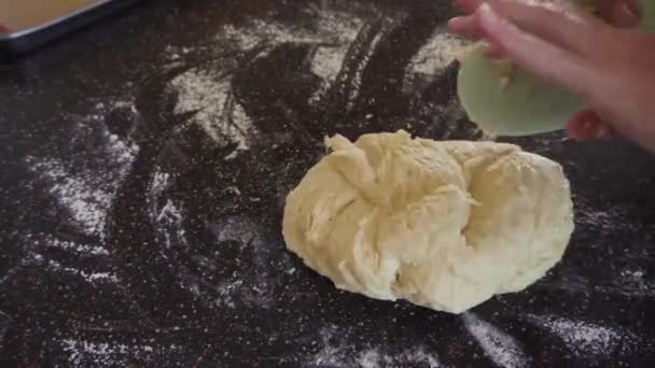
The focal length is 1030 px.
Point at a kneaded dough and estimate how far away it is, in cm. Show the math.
Position in the image: (430, 220)
Edge pixels: (286, 215), (572, 222)
Apparent size = √((572 − 286)² + (222 − 215)²) = 286 px
Actual size ≈ 22.0 cm
Distance from the camera = focal length × actual size / apparent size = 1030 × 22.0 / 286 = 79.2 cm
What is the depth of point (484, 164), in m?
0.827
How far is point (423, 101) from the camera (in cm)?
95.4
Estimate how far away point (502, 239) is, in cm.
77.7
